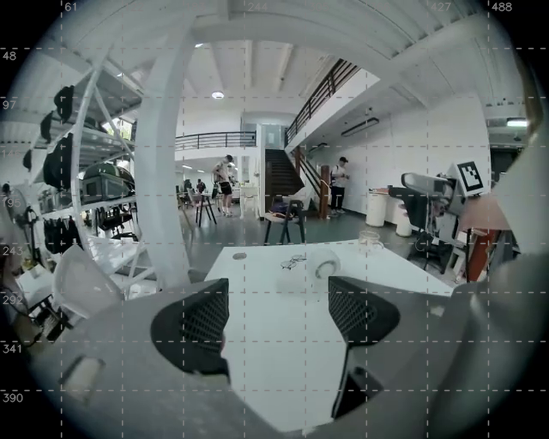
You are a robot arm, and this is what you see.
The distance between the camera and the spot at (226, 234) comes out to 6.8 feet.
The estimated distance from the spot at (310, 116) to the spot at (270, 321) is 14.9 feet.
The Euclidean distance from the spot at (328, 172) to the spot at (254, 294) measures 9.9 feet.
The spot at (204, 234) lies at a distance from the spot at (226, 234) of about 1.3 feet.
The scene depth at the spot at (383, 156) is 7.6 feet.
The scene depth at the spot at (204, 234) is 6.7 feet.
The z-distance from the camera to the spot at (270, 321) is 0.8 feet.
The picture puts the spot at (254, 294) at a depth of 1.0 feet.
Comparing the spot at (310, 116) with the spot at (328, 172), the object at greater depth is the spot at (310, 116).
